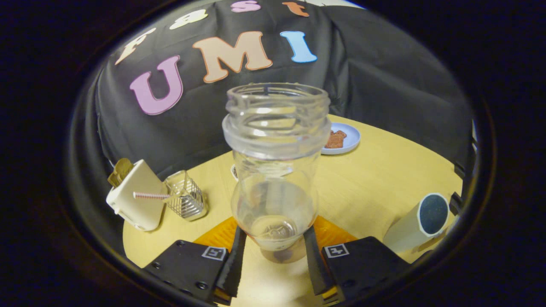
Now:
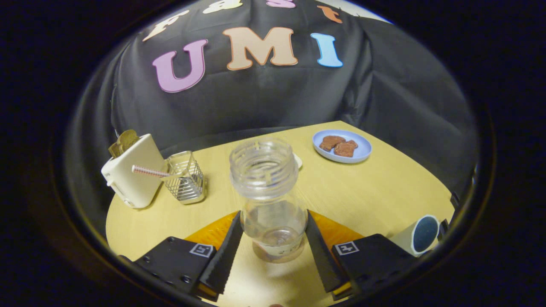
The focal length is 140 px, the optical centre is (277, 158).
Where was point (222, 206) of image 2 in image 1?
[225, 216]
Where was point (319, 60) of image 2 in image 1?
[293, 58]
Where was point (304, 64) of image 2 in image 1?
[279, 64]
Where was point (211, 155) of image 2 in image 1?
[205, 171]
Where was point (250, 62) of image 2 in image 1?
[225, 72]
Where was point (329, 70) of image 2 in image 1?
[305, 65]
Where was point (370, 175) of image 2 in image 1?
[364, 162]
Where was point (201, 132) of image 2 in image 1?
[192, 148]
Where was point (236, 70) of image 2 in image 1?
[213, 82]
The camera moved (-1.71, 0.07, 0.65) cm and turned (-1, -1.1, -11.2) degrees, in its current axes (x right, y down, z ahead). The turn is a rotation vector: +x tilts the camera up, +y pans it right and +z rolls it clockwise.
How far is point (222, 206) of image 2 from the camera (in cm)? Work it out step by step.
Same point in image 1: (225, 216)
Lens distortion: too large to triangulate
Estimated depth ~ 25.8 cm
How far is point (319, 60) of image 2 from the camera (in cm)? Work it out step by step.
Same point in image 1: (293, 58)
Lens distortion: too large to triangulate
Estimated depth ~ 52.8 cm
